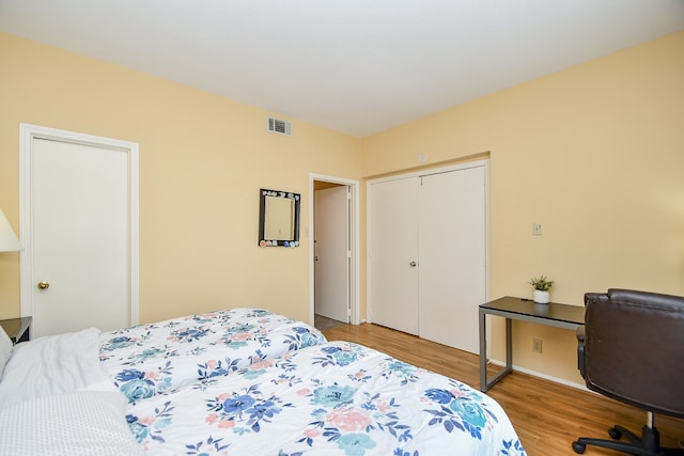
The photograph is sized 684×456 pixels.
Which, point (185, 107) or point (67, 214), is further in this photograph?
point (185, 107)

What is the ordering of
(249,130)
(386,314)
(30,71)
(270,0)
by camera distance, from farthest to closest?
(386,314) → (249,130) → (30,71) → (270,0)

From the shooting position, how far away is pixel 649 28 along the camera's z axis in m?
2.04

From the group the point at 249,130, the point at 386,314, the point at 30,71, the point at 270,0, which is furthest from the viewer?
the point at 386,314

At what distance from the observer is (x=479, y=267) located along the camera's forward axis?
3.17 meters

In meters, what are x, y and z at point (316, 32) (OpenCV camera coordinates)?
(-0.17, -1.34, 2.07)

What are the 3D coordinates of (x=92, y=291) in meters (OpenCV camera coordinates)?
(-2.00, 0.50, 2.43)

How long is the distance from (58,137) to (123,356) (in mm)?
1791

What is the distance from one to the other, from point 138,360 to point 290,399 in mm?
845

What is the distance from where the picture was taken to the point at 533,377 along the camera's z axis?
2697 millimetres

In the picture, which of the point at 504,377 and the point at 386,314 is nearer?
the point at 504,377

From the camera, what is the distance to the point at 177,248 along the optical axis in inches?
109

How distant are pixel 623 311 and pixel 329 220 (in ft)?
11.6

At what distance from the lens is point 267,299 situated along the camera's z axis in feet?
11.1

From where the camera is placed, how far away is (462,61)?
7.97 ft

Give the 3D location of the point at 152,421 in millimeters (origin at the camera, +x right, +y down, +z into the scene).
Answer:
(-652, 665, 1045)

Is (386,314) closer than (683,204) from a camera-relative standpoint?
No

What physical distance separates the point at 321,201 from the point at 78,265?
3.05m

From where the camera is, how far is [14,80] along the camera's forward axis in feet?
6.87

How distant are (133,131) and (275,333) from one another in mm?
2091

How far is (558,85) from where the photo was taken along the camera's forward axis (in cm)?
258

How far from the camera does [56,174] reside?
7.48ft

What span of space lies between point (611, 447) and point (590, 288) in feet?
3.78
